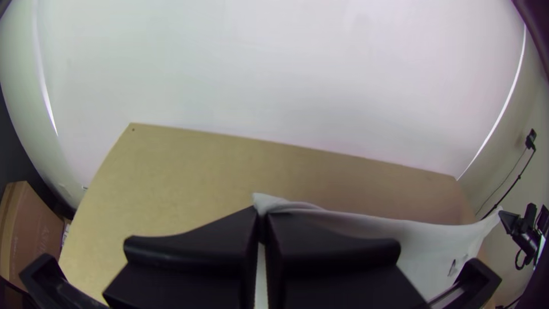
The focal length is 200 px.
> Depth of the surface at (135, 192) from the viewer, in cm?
The estimated depth of the surface at (135, 192) from the camera is 28.4 cm.
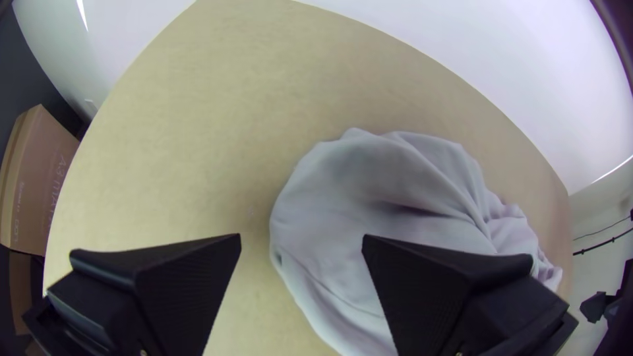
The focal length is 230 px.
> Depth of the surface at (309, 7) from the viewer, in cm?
The estimated depth of the surface at (309, 7) from the camera is 25.1 cm.
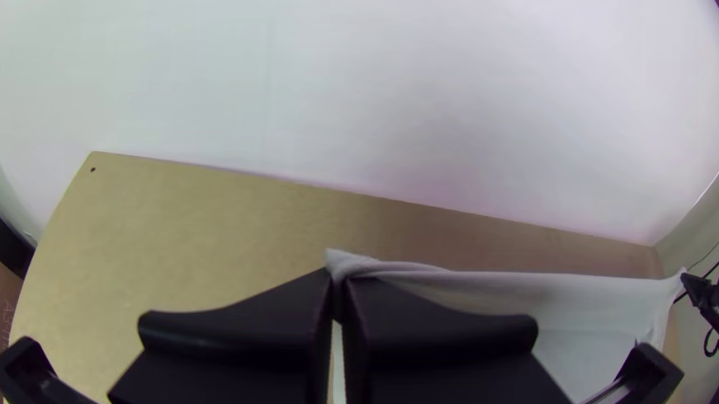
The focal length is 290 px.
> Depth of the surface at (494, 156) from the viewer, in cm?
The estimated depth of the surface at (494, 156) from the camera is 25.5 cm.
